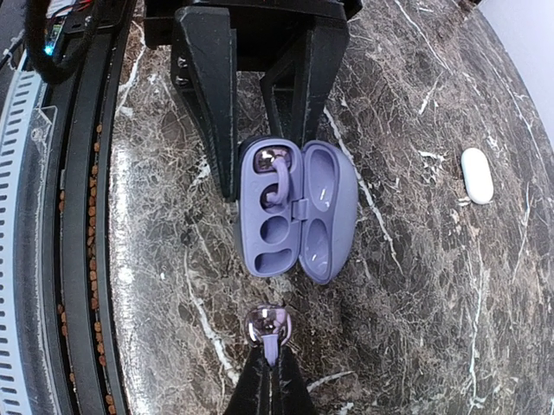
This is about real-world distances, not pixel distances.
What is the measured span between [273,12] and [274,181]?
0.070 m

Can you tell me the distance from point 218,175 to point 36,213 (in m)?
0.183

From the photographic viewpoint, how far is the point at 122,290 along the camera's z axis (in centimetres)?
19.5

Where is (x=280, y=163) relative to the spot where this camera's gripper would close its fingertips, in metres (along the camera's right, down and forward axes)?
(0.004, -0.069, 0.018)

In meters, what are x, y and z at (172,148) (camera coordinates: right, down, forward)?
(-0.079, -0.049, 0.231)

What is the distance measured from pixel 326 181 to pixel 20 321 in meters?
0.246

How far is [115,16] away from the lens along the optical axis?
0.804ft

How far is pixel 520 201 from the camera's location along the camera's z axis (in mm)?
312

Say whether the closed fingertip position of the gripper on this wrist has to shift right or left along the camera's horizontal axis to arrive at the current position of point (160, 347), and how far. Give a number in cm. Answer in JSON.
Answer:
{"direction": "left", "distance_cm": 7.9}

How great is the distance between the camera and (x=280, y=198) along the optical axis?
11.7 centimetres

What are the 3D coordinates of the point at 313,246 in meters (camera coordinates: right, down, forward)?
(0.020, 0.017, 0.131)

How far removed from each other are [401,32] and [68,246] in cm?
46.9

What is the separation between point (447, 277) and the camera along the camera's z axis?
0.833ft

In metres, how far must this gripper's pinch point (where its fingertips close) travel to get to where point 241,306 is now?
0.121

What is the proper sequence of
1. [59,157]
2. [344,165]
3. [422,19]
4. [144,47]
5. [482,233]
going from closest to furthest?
[344,165] → [59,157] → [144,47] → [482,233] → [422,19]

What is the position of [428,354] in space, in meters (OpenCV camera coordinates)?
(0.152, 0.139, 0.229)

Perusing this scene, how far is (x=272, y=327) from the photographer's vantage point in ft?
0.319

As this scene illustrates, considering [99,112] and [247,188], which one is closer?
[247,188]

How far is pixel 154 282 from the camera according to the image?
0.662 feet

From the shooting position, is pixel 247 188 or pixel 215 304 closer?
pixel 247 188

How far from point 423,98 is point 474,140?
9.2 cm

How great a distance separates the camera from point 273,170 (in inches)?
4.63

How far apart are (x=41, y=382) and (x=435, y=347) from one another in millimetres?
346

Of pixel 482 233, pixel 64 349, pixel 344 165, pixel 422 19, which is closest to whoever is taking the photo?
pixel 344 165

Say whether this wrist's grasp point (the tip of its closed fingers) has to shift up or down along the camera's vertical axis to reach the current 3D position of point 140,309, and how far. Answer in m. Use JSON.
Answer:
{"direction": "down", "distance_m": 0.022}

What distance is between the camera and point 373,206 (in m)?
0.255
